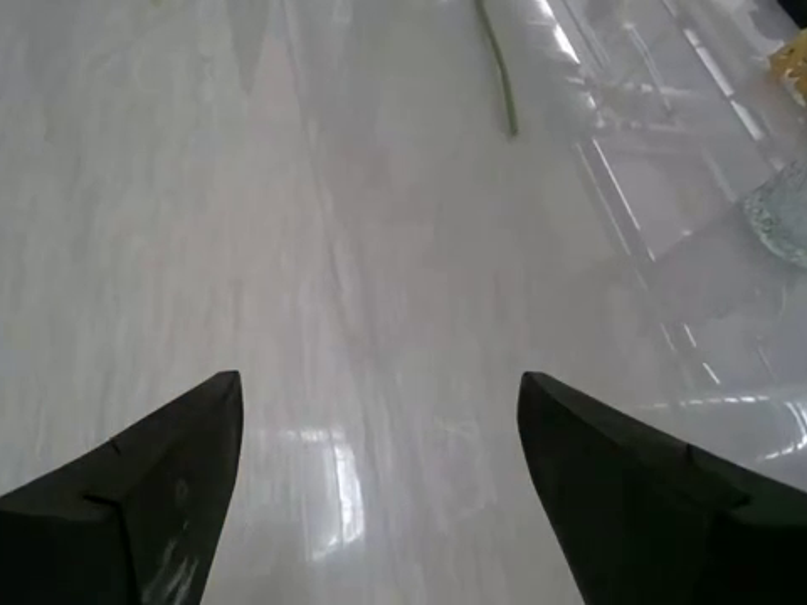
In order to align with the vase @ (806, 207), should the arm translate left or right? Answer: right
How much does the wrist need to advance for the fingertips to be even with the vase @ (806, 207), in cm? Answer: approx. 23.6cm
